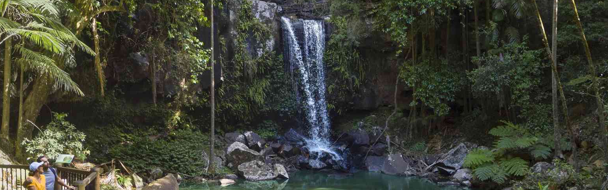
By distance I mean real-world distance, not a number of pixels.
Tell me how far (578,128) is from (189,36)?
1062 centimetres

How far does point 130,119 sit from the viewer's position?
1544cm

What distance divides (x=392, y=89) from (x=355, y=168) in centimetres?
400

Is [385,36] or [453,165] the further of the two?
[385,36]

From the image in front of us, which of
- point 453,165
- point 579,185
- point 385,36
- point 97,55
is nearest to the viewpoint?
point 579,185

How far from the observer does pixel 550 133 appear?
12.4 meters

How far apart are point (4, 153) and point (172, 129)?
570 centimetres

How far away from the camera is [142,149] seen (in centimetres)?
1370

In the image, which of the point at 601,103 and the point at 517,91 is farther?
the point at 517,91

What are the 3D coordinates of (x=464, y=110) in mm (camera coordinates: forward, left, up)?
(16346, -5638, -530)

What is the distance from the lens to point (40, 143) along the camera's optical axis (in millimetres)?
10765

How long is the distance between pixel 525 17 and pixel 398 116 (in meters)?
5.58

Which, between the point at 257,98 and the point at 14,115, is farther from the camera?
the point at 257,98

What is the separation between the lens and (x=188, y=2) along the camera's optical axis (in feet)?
42.7

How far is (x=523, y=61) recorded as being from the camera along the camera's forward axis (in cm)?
1279

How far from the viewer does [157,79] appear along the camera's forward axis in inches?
603

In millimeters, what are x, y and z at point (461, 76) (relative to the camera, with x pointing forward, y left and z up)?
(15467, -5224, 605)

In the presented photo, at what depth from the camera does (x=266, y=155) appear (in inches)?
618

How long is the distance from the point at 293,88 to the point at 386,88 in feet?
12.1

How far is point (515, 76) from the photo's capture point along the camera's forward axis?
42.0ft

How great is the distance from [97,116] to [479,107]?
499 inches

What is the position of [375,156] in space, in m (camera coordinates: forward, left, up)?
(16.09, -2.47, -2.11)

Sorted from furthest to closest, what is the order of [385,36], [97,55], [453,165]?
1. [385,36]
2. [453,165]
3. [97,55]
